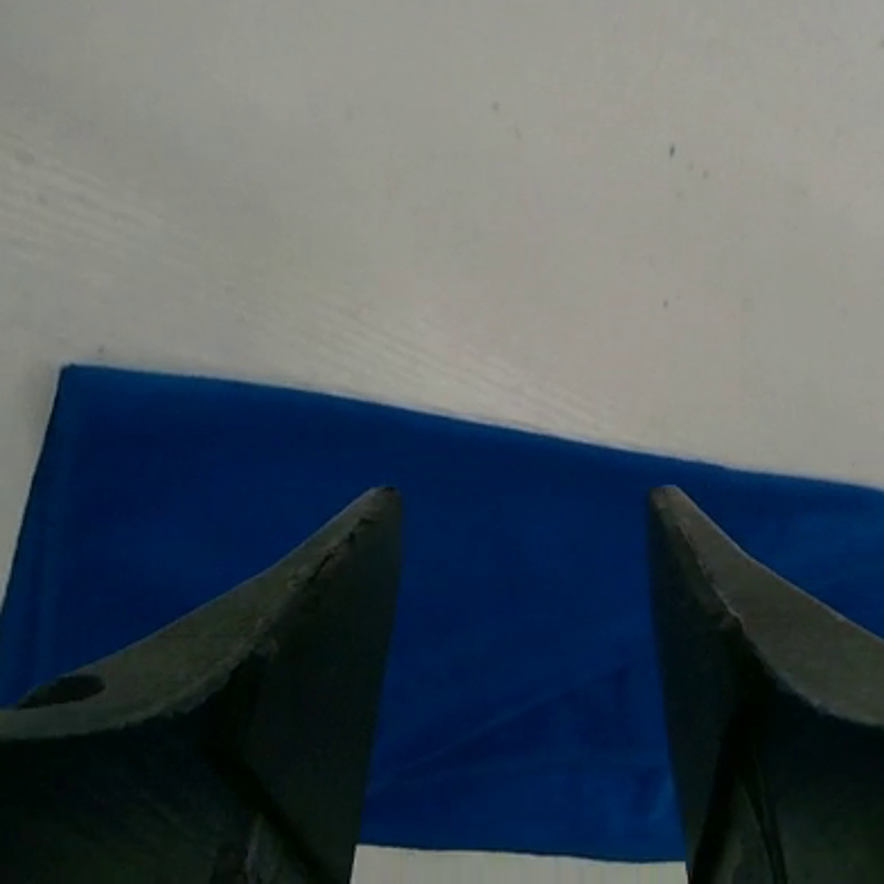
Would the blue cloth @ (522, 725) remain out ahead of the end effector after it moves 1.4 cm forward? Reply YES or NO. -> YES
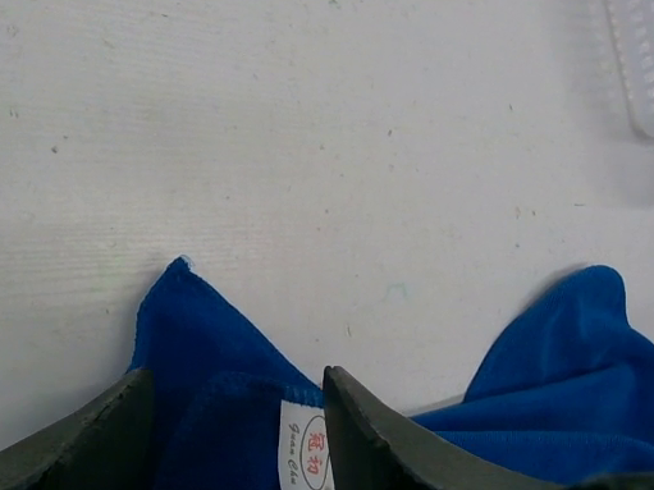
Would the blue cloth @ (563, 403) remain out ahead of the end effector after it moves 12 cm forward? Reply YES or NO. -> NO
